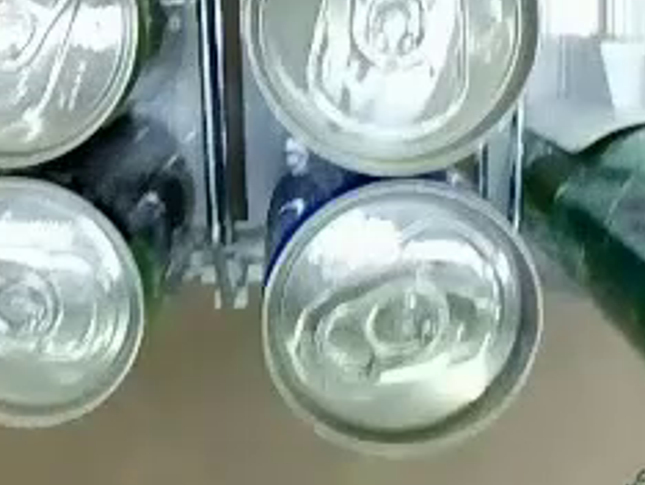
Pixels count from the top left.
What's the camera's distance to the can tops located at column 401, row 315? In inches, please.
Its depth is about 7.0 in.
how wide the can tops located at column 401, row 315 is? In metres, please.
Looks like 0.051 m.
